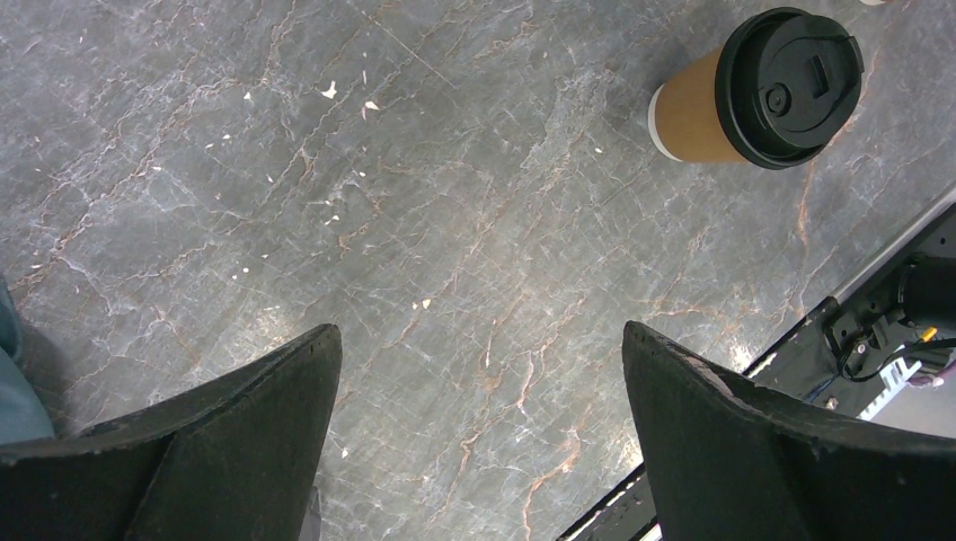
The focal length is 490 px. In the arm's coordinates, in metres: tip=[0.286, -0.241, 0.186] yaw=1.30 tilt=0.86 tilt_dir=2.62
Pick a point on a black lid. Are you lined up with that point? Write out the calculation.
Black lid: at (788, 83)
Where the gripper would land if lowered vertically: (408, 286)
Offset right in the picture ≈ 0.195 m
Offset up in the picture ≈ 0.113 m
Picture right, in the arm's axes = (cos(yaw), sin(yaw)) = (cos(1.30), sin(1.30)) = (0.267, 0.964)
Picture up, in the arm's axes = (-sin(yaw), cos(yaw)) = (-0.964, 0.267)
Move = offset right × picture right + offset up × picture up = 0.195 × (0.267, 0.964) + 0.113 × (-0.964, 0.267) = (-0.057, 0.218) m
Goal = tip + move = (0.286, -0.241) + (-0.057, 0.218) = (0.229, -0.023) m
Length of the move = √((-0.057)² + 0.218²) = 0.225 m
Lined up (within 0.02 m)? 0.225 ≥ 0.02, so no
